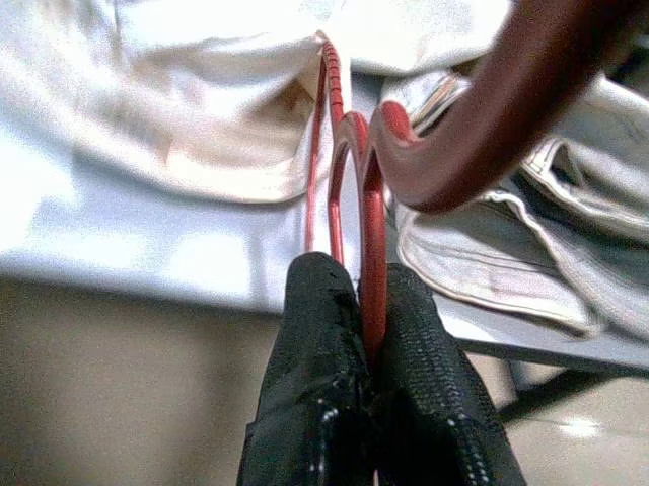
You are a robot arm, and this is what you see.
Which is further into the scene, the spot at pixel (417,20) or the spot at pixel (415,311)? the spot at pixel (417,20)
Please report the distance between the lens and the spot at pixel (538,343). (Unit: inches) Round it. 8 in
Report the point-to-point distance between the spot at pixel (417,20) and the spot at pixel (504,236). (Unit: inches) Round it. 8 in
Which is the far one, the spot at pixel (504,236) or the spot at pixel (376,350)? the spot at pixel (504,236)
What's the camera depth reading for the spot at pixel (73,263) (inches)? Round it. 7 in
